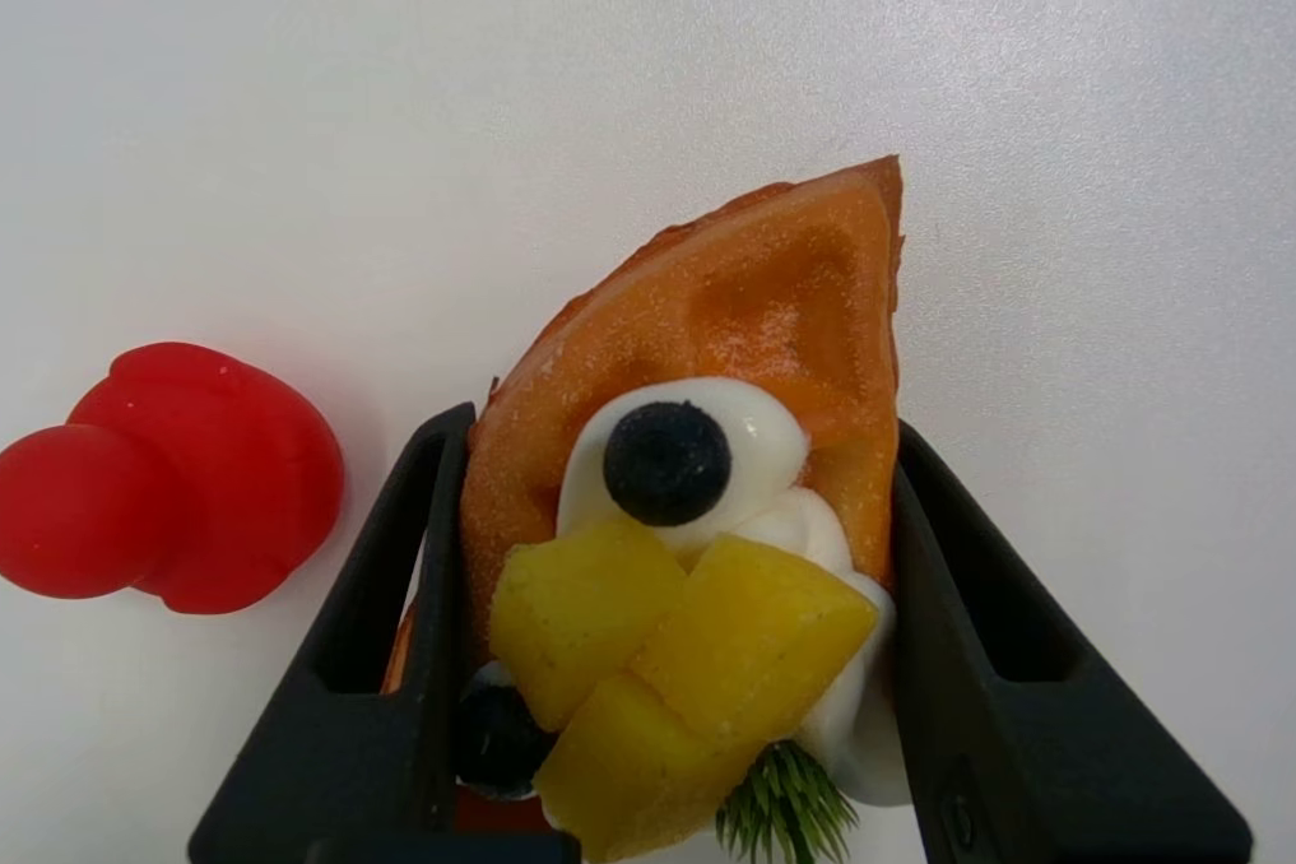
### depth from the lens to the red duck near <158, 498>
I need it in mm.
123

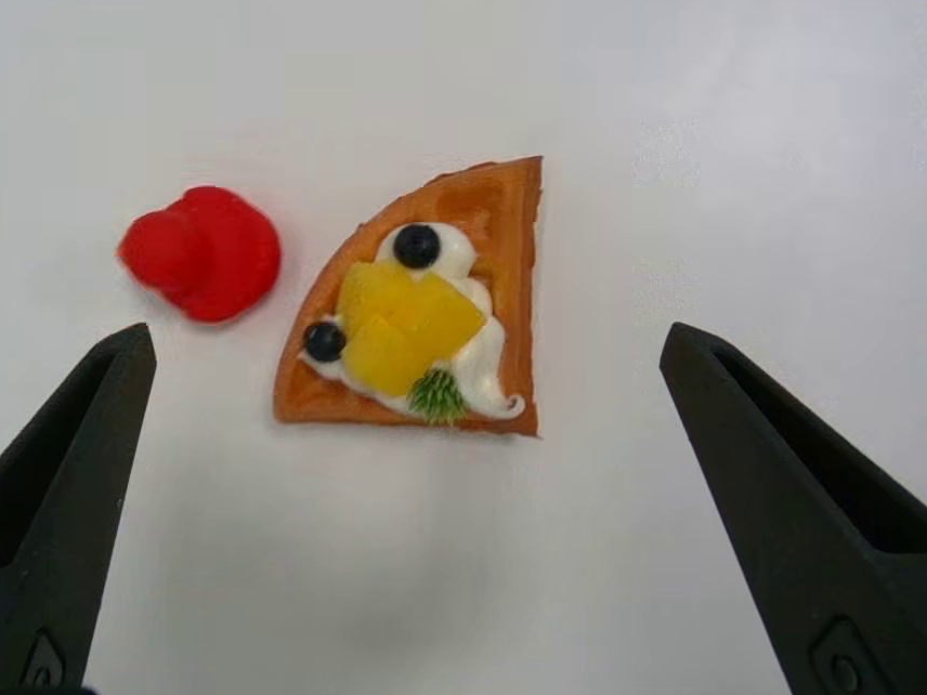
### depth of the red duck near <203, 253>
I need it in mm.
226

